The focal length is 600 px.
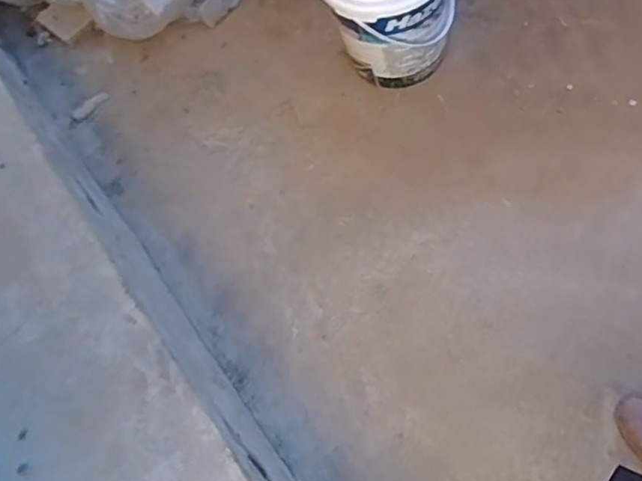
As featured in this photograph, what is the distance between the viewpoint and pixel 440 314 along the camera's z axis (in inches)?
51.98

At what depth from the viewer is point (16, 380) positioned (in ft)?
4.059

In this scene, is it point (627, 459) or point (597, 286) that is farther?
point (597, 286)

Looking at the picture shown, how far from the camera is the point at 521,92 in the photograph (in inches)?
57.68

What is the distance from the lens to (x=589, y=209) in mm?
1339

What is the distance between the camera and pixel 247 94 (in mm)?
1656

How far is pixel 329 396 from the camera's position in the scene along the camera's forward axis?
1319 millimetres

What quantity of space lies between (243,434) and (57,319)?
1.388 ft

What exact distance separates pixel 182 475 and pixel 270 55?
1077 millimetres

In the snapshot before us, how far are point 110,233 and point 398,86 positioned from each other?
0.777 metres

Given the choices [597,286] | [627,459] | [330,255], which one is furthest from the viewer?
[330,255]

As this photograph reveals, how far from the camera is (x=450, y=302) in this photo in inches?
52.10

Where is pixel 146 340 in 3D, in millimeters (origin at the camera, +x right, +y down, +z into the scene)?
(-319, 180, 1190)

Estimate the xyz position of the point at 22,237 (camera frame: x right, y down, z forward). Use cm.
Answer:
(-61.8, -1.4, 133.6)

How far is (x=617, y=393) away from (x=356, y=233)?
65.0 cm

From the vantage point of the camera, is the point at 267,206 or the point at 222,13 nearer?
the point at 267,206

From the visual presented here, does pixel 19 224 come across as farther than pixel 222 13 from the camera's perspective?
No

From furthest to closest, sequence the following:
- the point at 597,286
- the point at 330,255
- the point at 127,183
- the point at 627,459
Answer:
1. the point at 127,183
2. the point at 330,255
3. the point at 597,286
4. the point at 627,459

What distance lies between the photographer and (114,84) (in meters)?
1.771

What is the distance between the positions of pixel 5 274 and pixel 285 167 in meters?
0.640

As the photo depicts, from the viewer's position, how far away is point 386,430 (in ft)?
4.194

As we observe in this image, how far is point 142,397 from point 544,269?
0.850 m

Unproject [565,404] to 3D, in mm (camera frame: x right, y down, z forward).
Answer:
(494, 327, 1213)
